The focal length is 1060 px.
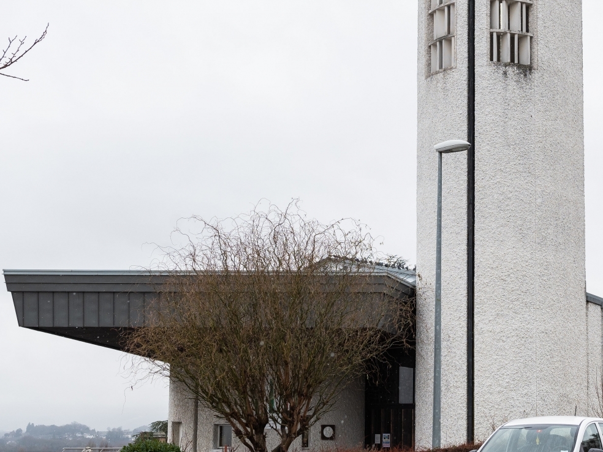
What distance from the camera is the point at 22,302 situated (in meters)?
28.1

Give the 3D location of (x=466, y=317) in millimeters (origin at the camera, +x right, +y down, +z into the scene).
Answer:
(3972, 2219, 25403)

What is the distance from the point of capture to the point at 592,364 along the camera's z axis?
29.6 metres

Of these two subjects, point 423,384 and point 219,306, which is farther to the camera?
point 423,384

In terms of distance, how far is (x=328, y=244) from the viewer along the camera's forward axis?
21.4 m

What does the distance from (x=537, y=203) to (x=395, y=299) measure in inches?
182

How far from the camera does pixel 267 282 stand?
20.2 meters

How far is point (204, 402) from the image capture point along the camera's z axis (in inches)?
824

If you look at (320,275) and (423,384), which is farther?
(423,384)

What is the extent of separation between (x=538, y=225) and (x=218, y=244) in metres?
9.32

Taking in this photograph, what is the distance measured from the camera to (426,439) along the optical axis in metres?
27.3

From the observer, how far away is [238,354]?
1984cm

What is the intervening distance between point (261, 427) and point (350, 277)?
3.45 metres

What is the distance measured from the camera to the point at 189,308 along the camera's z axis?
20.3m

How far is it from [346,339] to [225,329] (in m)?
2.65

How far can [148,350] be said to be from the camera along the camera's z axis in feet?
69.3

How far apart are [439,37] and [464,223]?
525 cm

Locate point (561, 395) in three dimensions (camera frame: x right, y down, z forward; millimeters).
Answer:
(6708, 4414, 26954)

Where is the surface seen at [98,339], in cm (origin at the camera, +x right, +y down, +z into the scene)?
(-594, 336, 3222)

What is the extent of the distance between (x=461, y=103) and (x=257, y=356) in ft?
33.5

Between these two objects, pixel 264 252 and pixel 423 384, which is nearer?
pixel 264 252
